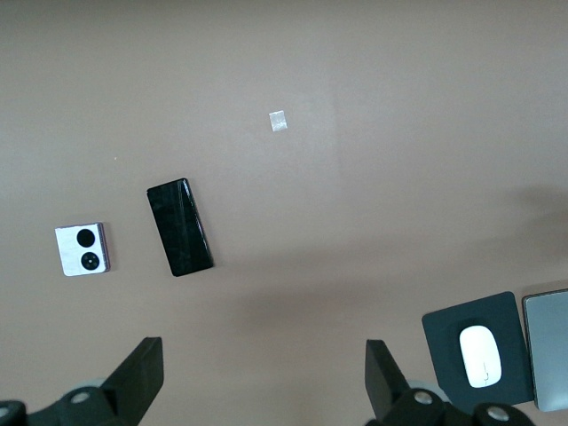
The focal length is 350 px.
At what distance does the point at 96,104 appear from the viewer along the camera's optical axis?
562 mm

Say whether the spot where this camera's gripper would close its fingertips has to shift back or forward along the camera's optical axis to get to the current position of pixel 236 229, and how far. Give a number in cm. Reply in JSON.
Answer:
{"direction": "forward", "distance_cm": 41.7}

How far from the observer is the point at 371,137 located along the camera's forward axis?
0.558m

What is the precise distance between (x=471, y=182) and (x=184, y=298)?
0.523 metres

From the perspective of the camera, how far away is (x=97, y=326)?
0.606m

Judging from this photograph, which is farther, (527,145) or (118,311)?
(118,311)

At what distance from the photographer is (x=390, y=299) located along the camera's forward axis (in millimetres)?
588

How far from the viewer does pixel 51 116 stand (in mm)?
565

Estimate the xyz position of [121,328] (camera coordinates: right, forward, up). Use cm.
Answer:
(-29.4, 60.5, -19.8)

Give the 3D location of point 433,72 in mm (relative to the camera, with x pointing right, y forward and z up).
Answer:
(234, 544, 230)

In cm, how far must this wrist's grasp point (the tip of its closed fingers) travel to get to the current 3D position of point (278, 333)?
45.7

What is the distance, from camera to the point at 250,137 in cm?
56.3

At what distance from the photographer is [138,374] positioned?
12.7cm

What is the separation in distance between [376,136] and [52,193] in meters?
0.553

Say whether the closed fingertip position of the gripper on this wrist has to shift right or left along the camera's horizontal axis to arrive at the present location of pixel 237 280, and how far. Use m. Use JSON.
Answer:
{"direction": "left", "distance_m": 0.074}

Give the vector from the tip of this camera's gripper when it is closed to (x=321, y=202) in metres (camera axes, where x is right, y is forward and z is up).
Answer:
(0.068, 0.408, 0.086)

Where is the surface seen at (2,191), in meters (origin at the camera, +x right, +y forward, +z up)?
(-0.485, 0.581, 0.044)

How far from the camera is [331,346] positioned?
600 mm

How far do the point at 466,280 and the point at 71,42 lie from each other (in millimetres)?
761

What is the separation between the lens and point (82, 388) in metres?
0.109

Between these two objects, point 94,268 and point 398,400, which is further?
point 94,268

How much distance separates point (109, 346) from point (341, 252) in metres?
0.444

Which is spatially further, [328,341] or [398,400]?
[328,341]

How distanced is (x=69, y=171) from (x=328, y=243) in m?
0.454

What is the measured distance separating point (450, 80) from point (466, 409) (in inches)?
22.31
